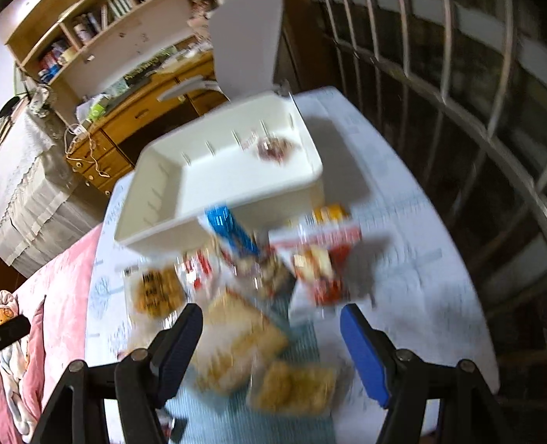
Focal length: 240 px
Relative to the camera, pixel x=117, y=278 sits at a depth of 384mm.
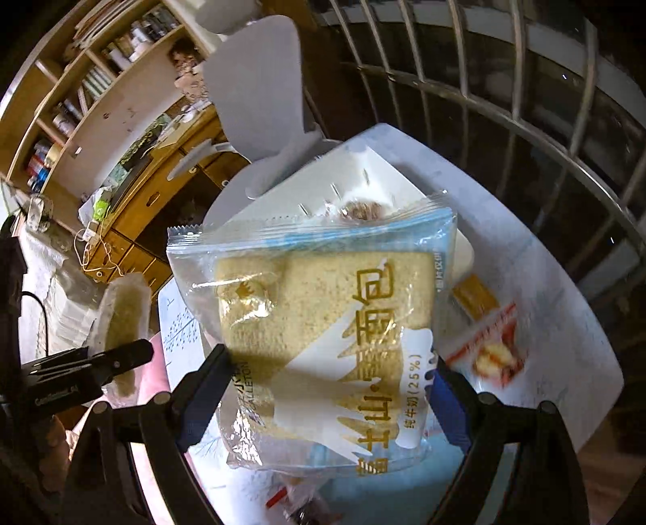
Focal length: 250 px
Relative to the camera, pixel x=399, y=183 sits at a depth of 284mm.
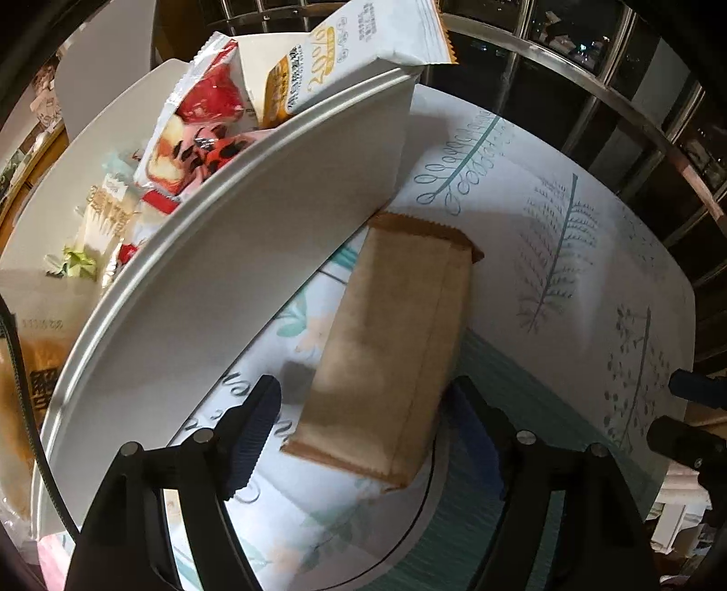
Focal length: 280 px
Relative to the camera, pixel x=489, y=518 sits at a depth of 97mm.
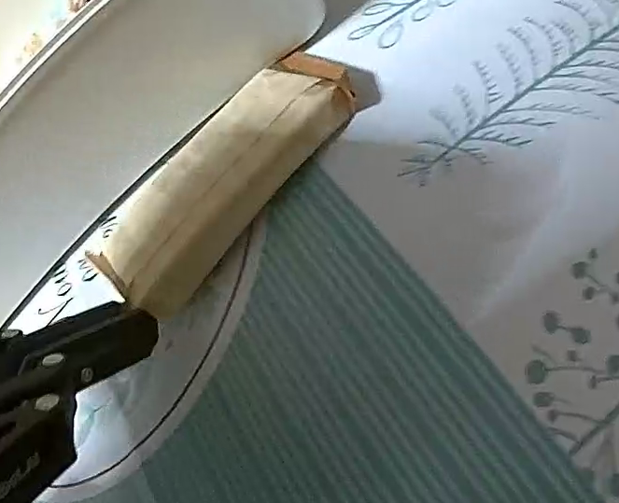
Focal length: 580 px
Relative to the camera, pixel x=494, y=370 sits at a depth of 152mm.
